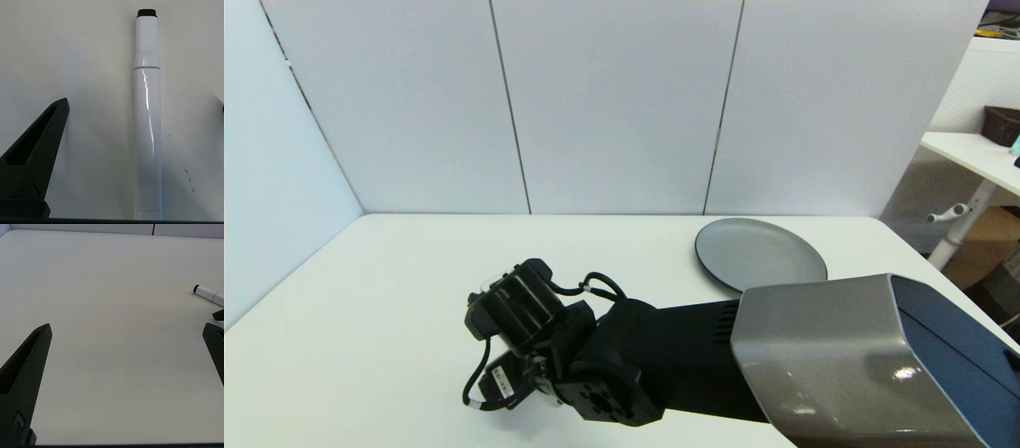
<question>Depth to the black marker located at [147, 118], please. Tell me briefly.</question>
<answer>Depth: 12.6 centimetres.</answer>
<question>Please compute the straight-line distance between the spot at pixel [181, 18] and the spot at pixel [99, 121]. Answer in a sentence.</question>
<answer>My estimate is 9.8 centimetres.</answer>
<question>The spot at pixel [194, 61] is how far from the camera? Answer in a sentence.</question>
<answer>The spot at pixel [194, 61] sits about 14.1 centimetres away.</answer>
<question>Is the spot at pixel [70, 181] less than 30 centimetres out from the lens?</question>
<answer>Yes</answer>
